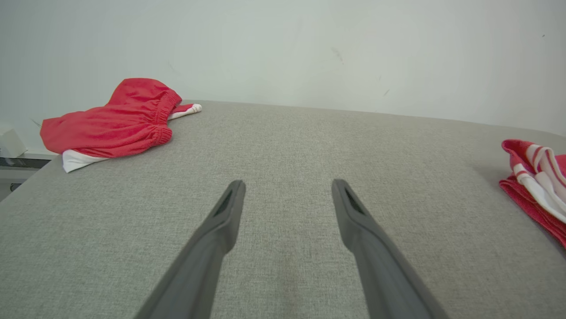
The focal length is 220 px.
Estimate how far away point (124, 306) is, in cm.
14.3
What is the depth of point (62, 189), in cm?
22.2
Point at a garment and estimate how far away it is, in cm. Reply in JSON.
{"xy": [107, 132], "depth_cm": 25.5}
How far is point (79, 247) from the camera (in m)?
0.170
